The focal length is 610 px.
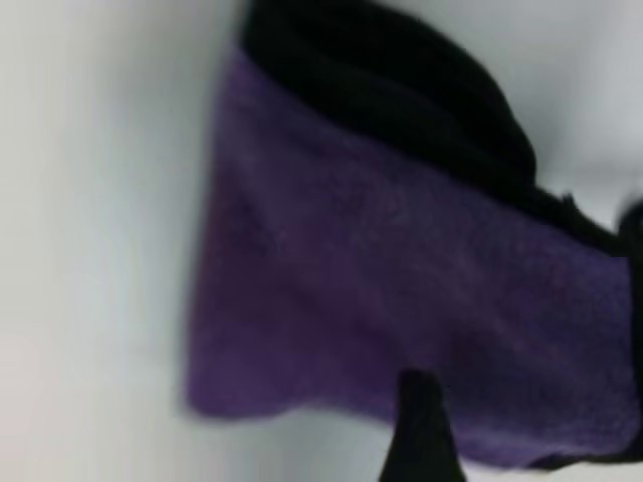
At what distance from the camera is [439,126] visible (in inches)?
6.83

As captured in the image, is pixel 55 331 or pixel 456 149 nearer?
pixel 456 149

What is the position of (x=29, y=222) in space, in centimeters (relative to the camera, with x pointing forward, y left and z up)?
(17.6, 8.2, 0.7)

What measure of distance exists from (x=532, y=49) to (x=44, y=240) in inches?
6.07

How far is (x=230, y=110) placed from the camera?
0.165 m

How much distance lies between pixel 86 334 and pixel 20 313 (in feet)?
0.070

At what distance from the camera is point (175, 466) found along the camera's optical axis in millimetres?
247

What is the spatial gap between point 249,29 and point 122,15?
3.1 centimetres

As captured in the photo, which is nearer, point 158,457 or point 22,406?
point 22,406

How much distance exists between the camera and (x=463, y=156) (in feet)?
0.576

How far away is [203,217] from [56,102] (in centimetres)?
4.8

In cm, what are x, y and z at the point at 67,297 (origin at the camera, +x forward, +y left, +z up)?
(19.3, 7.8, -1.6)

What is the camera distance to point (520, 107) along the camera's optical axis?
192 millimetres

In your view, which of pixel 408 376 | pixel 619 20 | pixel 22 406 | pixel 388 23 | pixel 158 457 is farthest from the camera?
pixel 158 457

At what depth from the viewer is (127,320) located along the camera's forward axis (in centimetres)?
20.3

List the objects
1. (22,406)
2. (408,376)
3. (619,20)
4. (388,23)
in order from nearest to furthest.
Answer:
(408,376), (388,23), (619,20), (22,406)

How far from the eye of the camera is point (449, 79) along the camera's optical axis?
0.558 feet

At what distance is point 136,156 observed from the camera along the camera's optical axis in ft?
0.561

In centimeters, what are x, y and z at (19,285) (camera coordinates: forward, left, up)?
(18.7, 9.0, -1.2)

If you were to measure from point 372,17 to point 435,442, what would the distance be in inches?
4.36

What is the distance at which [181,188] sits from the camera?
0.180 meters

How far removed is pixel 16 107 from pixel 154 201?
43mm
